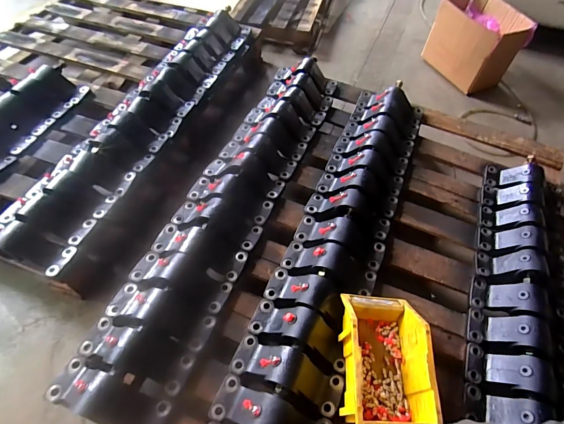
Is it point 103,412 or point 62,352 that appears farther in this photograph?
point 62,352

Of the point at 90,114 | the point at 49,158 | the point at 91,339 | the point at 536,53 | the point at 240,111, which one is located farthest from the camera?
the point at 536,53

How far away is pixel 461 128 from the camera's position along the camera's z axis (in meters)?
1.16

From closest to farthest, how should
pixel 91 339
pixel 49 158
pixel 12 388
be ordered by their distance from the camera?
pixel 91 339, pixel 12 388, pixel 49 158

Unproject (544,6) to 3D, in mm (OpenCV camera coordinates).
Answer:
(1191, -929, 1500)

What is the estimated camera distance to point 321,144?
1.13m

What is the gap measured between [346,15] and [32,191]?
1695 millimetres

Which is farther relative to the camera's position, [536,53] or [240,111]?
[536,53]

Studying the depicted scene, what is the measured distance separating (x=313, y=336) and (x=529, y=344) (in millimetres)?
437

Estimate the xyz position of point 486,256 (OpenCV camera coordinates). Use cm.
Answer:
(52.2, 11.3, 85.1)

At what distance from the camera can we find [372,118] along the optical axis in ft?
3.48

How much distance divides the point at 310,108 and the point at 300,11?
0.91 metres

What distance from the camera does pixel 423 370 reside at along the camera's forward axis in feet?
2.04

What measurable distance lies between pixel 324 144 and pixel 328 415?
30.46 inches

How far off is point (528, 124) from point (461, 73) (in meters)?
0.34

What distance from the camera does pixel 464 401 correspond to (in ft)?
2.17

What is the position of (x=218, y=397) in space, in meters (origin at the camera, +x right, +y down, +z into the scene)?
(-0.118, 0.350, 0.661)

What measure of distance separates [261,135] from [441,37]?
98.7 cm

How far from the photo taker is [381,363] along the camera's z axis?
70.3cm

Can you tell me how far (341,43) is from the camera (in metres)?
1.69

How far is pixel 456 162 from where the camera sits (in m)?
1.08

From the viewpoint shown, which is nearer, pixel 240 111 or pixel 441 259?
pixel 441 259

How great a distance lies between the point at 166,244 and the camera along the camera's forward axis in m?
0.86
